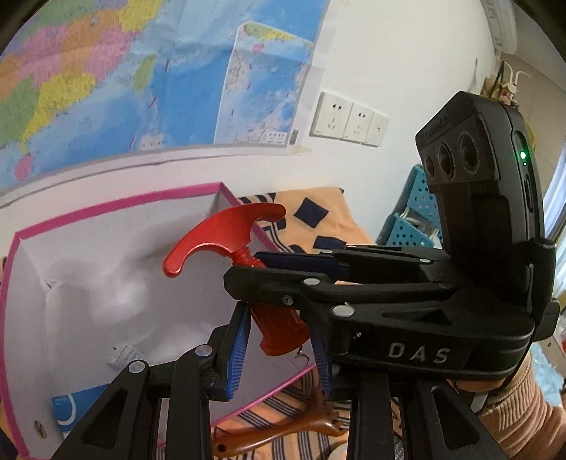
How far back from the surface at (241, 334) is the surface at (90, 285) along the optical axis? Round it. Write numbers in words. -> Five inches.
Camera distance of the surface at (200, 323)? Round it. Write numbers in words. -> Nine inches.
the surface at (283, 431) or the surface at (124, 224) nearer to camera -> The surface at (283, 431).
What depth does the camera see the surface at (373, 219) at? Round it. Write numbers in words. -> Thirty-one inches.
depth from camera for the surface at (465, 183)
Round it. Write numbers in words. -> Three inches.
